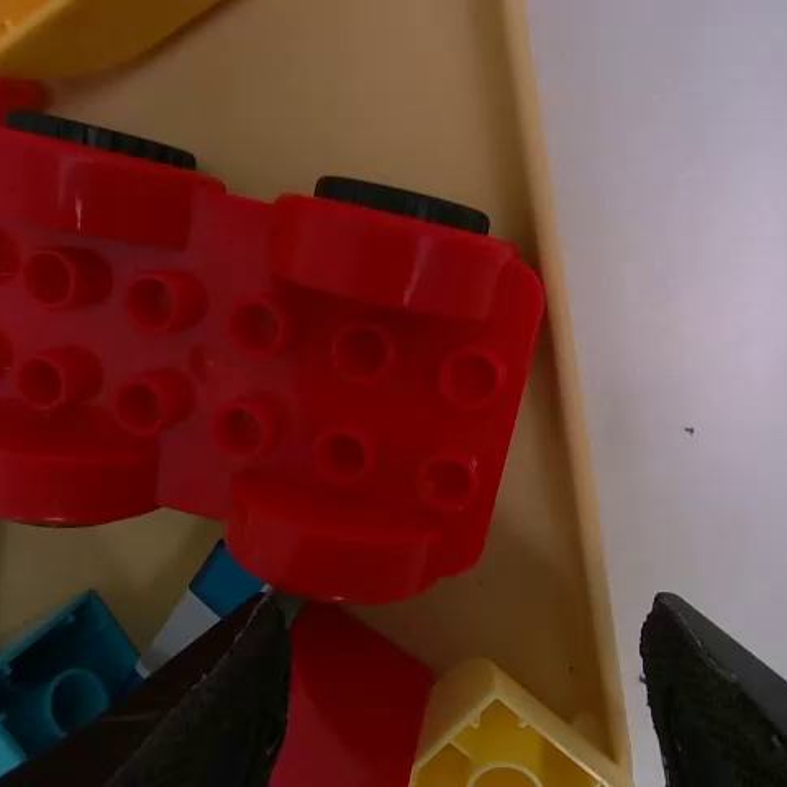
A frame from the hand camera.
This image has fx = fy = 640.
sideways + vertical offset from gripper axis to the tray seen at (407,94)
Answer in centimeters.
The in-plane displacement from the gripper axis to the tray seen at (407,94) amounts to 0.9 centimeters to the left and 7.2 centimeters up.

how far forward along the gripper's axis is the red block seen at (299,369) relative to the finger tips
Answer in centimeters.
It's 1.8 centimeters.

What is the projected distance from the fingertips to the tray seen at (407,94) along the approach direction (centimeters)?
It's 4.8 centimeters.

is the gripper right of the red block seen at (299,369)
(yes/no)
Yes

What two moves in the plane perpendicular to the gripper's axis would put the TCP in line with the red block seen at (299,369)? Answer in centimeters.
The in-plane displacement from the gripper axis to the red block seen at (299,369) amounts to 2.4 centimeters to the left and 3.5 centimeters up.

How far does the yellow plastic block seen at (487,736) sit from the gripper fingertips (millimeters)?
About 27 millimeters from the yellow plastic block seen at (487,736).

